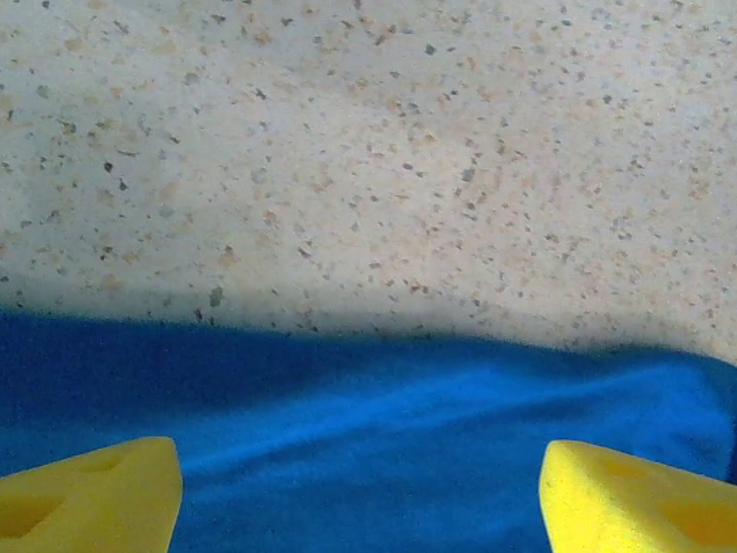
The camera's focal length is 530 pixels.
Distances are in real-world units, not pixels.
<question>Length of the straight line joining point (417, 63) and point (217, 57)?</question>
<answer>The distance separating point (417, 63) and point (217, 57) is roughly 56 mm.</answer>
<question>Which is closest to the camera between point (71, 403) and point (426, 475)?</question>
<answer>In the depth comparison of point (71, 403) and point (426, 475), the closer one is point (71, 403).</answer>
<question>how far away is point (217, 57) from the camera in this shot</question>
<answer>From the lens, point (217, 57) is about 125 mm away.</answer>
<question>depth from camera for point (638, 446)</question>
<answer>The camera's distance to point (638, 446) comes out to 221 mm.</answer>
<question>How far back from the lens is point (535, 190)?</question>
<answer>Seen from the camera, point (535, 190) lies at a depth of 179 mm.</answer>
